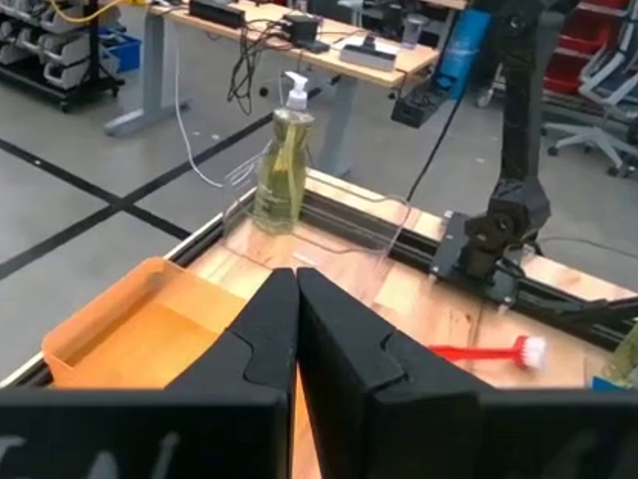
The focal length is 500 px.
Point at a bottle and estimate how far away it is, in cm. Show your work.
Position in the image: (277, 202)
Edge pixels: (273, 233), (298, 75)
Span in the image = √((298 - 273)² + (233 - 75)²) = 160 px
Real span ≈ 24.2 cm
Distance from the camera = focal length · real span / span in the image = 500 · 24.2 / 160 = 75.6 cm
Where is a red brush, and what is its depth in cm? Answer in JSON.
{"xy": [527, 354], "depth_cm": 62.0}
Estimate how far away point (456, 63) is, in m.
3.756
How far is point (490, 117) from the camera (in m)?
4.034
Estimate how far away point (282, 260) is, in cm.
75.2
